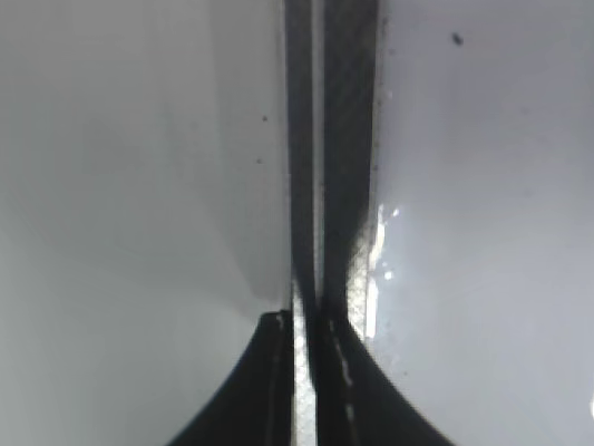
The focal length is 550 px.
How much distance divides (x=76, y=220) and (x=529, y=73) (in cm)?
9.0

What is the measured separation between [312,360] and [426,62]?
7.0 cm

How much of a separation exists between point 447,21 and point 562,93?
2.5cm

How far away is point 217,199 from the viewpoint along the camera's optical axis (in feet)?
0.353

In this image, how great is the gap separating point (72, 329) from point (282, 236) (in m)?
0.054

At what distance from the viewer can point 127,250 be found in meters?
0.114

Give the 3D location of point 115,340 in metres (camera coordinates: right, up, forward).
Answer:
(-0.042, -0.027, 0.126)

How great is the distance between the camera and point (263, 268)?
0.115 metres

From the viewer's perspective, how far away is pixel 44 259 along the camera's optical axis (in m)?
0.115

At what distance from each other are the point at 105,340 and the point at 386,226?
0.226ft

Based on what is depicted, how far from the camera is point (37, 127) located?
10.1 centimetres

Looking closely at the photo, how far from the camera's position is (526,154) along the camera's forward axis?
0.104 meters

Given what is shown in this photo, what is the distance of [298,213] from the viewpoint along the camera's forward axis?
10.8cm

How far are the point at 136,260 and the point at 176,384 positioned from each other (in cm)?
3.6

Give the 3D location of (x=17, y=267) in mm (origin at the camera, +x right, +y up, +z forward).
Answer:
(-59, -9, 116)

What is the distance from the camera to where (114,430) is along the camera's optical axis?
14.1 cm

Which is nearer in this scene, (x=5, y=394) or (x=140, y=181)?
(x=140, y=181)

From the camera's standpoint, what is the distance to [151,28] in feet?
0.301

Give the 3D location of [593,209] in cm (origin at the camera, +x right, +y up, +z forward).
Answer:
(5.8, 0.3, 11.0)

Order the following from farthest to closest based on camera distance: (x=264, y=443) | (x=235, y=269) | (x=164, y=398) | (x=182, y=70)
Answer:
(x=164, y=398) → (x=235, y=269) → (x=182, y=70) → (x=264, y=443)

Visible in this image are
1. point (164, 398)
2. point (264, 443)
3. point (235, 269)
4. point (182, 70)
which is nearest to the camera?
point (264, 443)

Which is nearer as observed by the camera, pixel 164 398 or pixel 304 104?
pixel 304 104
